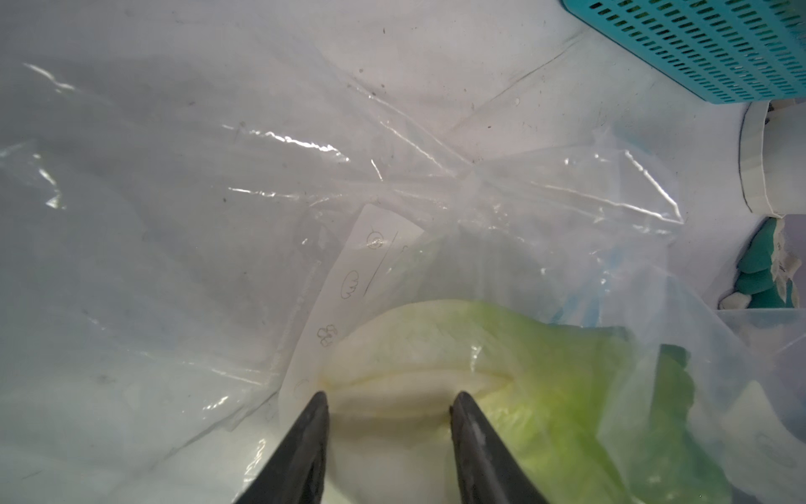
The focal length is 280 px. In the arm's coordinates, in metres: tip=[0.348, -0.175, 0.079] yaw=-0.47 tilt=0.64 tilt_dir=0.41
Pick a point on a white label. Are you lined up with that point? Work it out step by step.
White label: at (382, 233)
Going straight down, the gripper lands at: (348, 351)
Error right in the picture: about 0.017 m
Error up in the picture: about 0.059 m
Picture right, in the arm's axes = (cos(yaw), sin(yaw)) = (cos(-0.47), sin(-0.47)) = (0.892, -0.453)
Picture up, in the arm's axes = (-sin(yaw), cos(yaw)) = (0.453, 0.892)
Move = error right * picture right + error up * picture up = 0.017 * (0.892, -0.453) + 0.059 * (0.453, 0.892) = (0.042, 0.045) m
New position = tip + move = (0.348, -0.175) + (0.042, 0.045) = (0.390, -0.130) m
Distance to move = sqrt(0.042^2 + 0.045^2) = 0.062 m
Lined up (within 0.02 m)? 0.062 >= 0.02, so no
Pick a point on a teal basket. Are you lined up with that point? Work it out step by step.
Teal basket: at (728, 48)
Going straight down, the gripper lands at: (348, 351)
Error right in the picture: about 0.290 m
Error up in the picture: about 0.198 m
Picture right, in the arm's axes = (cos(yaw), sin(yaw)) = (cos(-0.47), sin(-0.47)) = (0.892, -0.453)
Picture up, in the arm's axes = (-sin(yaw), cos(yaw)) = (0.453, 0.892)
Move = error right * picture right + error up * picture up = 0.290 * (0.892, -0.453) + 0.198 * (0.453, 0.892) = (0.348, 0.045) m
New position = tip + move = (0.348, -0.175) + (0.348, 0.045) = (0.696, -0.130) m
Distance to move = sqrt(0.348^2 + 0.045^2) = 0.351 m
Lined up (within 0.02 m)? 0.351 >= 0.02, so no
